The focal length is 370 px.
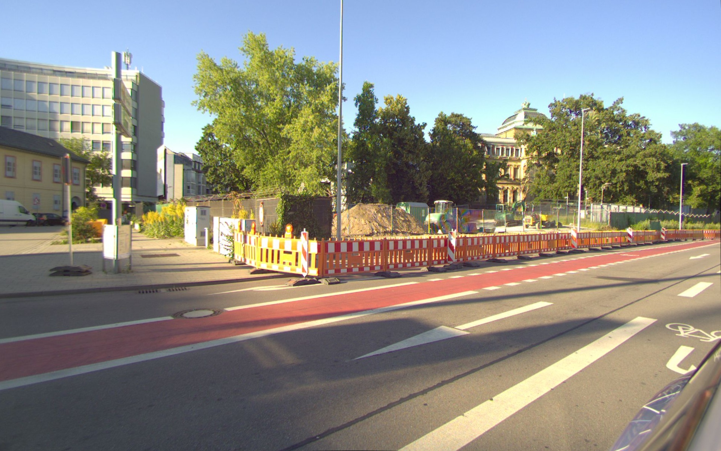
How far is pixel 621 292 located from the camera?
7.95 m

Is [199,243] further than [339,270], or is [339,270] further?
[199,243]

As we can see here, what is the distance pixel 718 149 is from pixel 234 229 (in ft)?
303

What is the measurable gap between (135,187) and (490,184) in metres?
71.8

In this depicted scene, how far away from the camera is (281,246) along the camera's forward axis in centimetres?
1035

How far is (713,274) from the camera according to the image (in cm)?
1078

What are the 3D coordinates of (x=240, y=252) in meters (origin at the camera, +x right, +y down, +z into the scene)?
(-3.66, 0.95, 11.88)

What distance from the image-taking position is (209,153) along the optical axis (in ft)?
154

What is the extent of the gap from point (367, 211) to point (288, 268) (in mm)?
15475

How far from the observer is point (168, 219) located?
82.4 ft

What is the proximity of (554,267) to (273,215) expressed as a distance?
11012 mm

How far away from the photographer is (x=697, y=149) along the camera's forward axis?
2811 inches

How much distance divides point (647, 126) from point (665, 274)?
2720 inches

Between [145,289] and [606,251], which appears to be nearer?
[145,289]

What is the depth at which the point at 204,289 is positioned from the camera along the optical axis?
8641mm

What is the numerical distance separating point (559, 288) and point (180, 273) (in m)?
9.56

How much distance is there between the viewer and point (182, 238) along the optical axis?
832 inches

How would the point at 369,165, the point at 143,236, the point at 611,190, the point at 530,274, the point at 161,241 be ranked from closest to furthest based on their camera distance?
the point at 530,274 → the point at 161,241 → the point at 143,236 → the point at 369,165 → the point at 611,190

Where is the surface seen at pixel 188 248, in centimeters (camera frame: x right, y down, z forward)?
(-718, 113, 1600)

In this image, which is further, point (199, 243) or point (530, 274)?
point (199, 243)

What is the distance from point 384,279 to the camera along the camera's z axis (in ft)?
32.4

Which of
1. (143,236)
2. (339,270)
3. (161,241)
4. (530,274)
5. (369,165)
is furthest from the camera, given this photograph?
(369,165)

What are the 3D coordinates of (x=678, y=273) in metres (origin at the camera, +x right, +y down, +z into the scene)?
(9.52, 1.49, 11.00)
